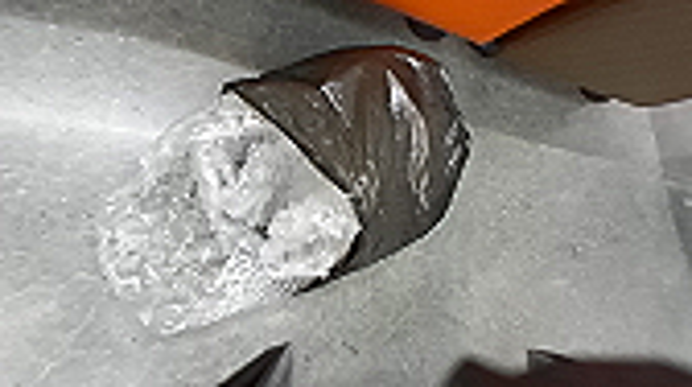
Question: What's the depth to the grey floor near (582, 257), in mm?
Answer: ~1008 mm

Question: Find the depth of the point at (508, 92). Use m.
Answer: ~0.933 m

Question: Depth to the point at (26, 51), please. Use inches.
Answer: ~17.6 in

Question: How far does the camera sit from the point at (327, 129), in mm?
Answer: ~378 mm

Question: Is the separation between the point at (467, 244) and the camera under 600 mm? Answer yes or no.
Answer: no

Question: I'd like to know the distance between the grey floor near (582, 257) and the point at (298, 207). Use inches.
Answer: ~37.4 in

